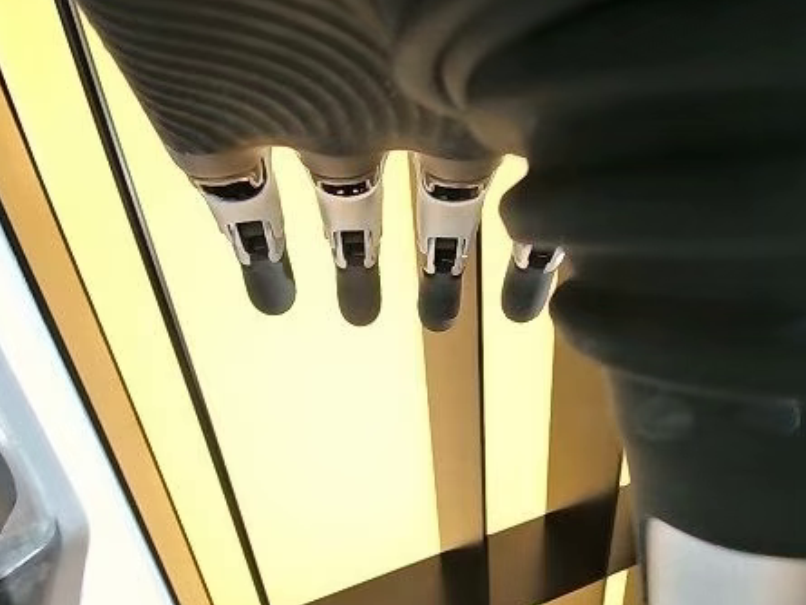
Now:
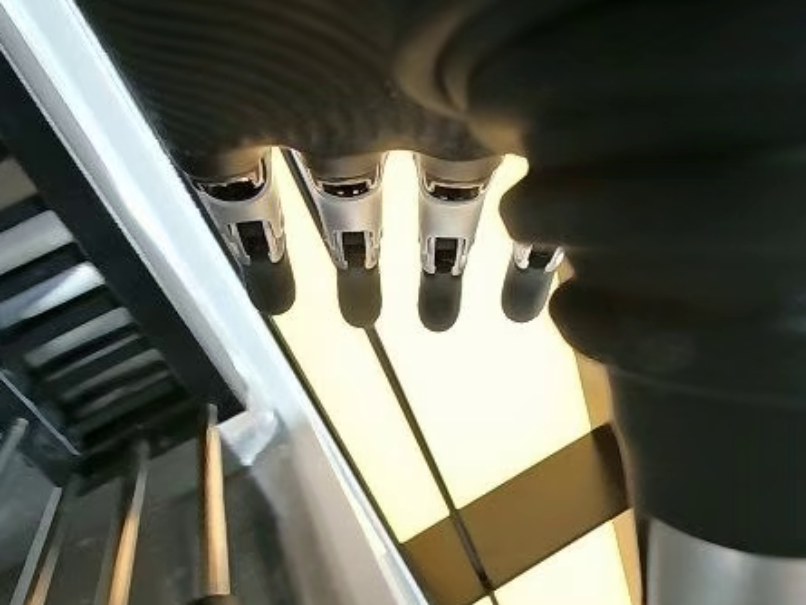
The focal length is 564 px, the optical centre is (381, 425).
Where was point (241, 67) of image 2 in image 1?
on the gripper
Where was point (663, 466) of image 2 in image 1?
on the gripper
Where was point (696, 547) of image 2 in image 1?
on the gripper
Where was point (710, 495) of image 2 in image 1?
on the gripper
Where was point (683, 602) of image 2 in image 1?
on the gripper
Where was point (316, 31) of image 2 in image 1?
on the gripper
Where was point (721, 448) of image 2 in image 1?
on the gripper
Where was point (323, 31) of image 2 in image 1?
on the gripper
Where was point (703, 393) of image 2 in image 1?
on the gripper
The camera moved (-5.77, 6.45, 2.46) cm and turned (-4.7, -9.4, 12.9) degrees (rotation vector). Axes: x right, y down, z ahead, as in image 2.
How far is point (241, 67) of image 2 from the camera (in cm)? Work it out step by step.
Same point in image 1: it moves with the camera, so can't triangulate
Depth ~ 7.4 cm
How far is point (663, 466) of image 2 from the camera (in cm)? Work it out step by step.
Same point in image 1: it moves with the camera, so can't triangulate
Depth ~ 7.4 cm
